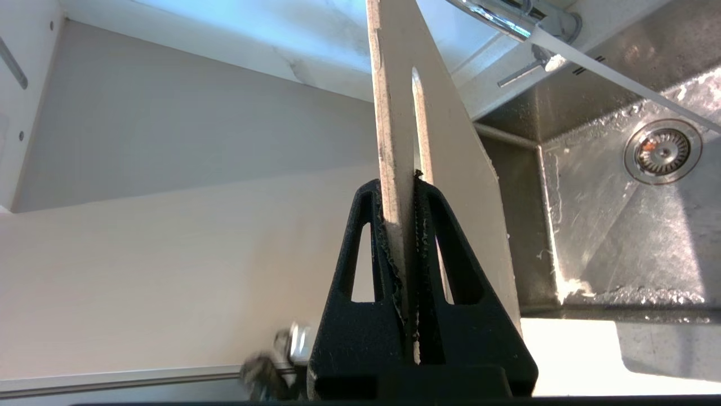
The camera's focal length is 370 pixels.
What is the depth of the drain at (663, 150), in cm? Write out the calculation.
Physical span: about 11.2 cm
Edge pixels: (663, 120), (663, 183)
Apparent span = 183 - 120 = 63 px
Distance from the camera = focal length * physical span / apparent span = 370 * 11.2 / 63 = 65.8 cm
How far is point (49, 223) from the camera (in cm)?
54.8
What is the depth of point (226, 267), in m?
0.66
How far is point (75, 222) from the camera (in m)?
0.56
